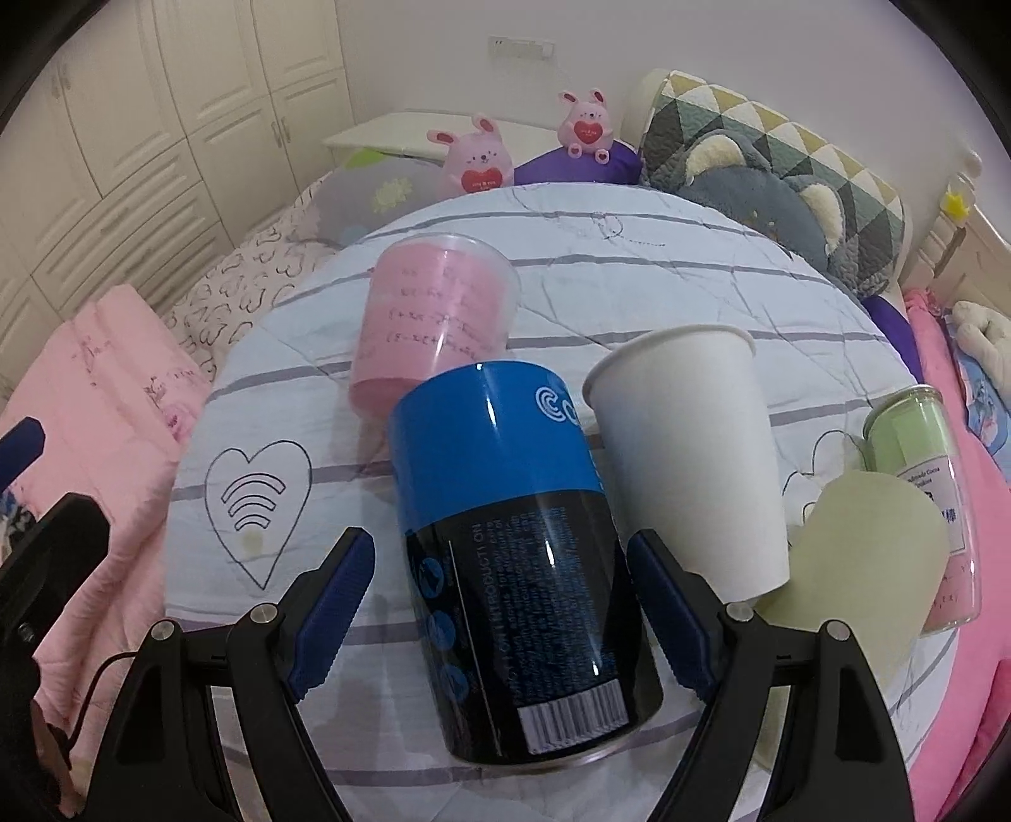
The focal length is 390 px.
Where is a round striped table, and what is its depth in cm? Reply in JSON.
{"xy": [632, 265], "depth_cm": 22.8}
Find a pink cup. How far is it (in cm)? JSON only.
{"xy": [436, 323], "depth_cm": 13.4}
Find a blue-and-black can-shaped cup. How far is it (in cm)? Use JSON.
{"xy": [505, 544], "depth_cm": 8.8}
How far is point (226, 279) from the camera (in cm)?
90.0
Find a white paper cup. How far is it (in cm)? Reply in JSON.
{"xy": [689, 456], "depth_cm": 10.7}
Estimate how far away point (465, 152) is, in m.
0.42
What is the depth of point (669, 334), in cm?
11.1
